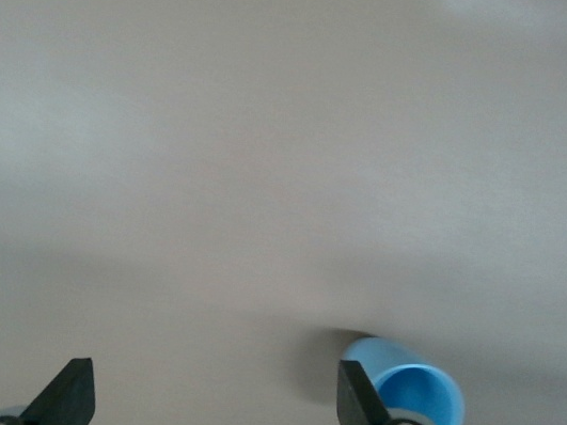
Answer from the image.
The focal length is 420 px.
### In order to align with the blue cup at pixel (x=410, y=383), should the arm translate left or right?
right

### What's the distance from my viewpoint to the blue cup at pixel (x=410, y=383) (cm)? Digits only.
36.9

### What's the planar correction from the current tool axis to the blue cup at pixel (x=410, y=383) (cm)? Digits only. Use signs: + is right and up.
(16.2, -9.6)

